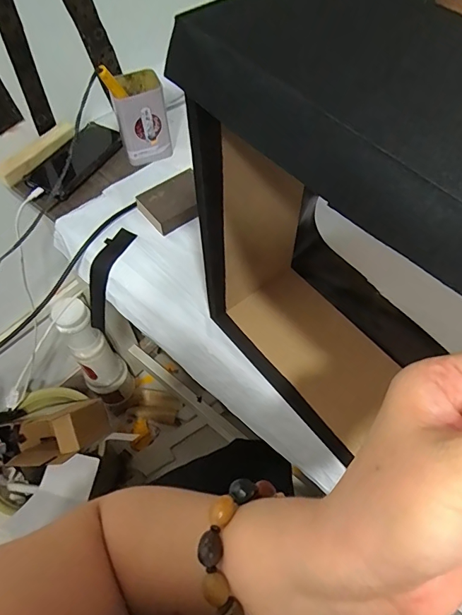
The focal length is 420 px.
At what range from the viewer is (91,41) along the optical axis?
26.01 inches

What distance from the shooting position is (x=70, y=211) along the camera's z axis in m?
0.625

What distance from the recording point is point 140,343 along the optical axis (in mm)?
1232

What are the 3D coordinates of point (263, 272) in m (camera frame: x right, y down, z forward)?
(0.039, -0.042, 0.510)

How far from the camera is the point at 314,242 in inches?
22.44

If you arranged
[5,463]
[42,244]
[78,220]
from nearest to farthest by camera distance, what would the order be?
[78,220], [42,244], [5,463]

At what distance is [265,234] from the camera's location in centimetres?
45.8

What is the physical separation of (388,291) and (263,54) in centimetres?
35.1

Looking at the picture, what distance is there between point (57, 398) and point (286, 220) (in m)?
0.771

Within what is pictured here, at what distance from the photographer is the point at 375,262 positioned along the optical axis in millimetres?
546

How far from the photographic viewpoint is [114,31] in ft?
2.236

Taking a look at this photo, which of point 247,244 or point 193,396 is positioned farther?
point 193,396

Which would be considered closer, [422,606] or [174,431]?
[422,606]

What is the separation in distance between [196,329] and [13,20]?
48.0 cm

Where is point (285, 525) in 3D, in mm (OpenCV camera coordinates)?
(24, 96, 187)

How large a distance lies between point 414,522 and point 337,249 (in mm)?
459

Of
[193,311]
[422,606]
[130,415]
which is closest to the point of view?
[422,606]

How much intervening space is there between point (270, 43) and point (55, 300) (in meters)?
0.769

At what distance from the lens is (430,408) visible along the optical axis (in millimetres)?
170

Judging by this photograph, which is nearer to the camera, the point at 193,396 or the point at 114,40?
the point at 114,40

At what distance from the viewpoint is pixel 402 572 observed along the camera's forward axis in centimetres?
14.6

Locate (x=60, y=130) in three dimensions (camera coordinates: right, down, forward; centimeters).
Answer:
(-28.2, -29.3, 70.2)

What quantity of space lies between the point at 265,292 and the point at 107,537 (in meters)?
0.330
